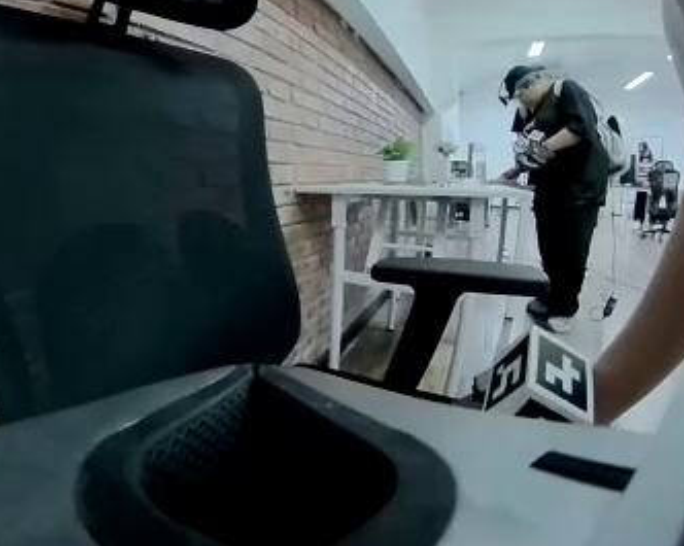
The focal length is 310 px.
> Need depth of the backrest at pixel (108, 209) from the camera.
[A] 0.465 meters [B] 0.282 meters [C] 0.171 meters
B
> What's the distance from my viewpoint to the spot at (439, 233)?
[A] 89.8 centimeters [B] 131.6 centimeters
A
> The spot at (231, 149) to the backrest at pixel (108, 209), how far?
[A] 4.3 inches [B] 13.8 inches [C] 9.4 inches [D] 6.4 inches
C
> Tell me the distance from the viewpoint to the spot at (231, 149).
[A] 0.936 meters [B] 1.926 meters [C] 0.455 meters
C
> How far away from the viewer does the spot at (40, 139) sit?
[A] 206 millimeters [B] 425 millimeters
A
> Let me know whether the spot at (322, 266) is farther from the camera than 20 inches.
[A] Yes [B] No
A
